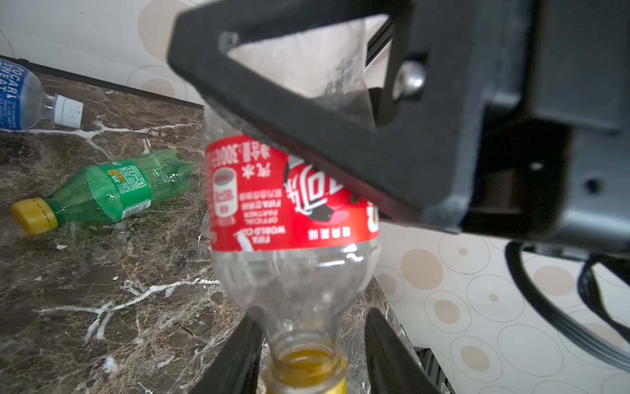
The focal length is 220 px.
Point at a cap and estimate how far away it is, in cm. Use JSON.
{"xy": [69, 108], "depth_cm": 25.4}
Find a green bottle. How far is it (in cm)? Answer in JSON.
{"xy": [115, 189], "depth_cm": 23.2}
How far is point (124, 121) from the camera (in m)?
0.34
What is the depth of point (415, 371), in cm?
6.3
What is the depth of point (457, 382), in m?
0.57
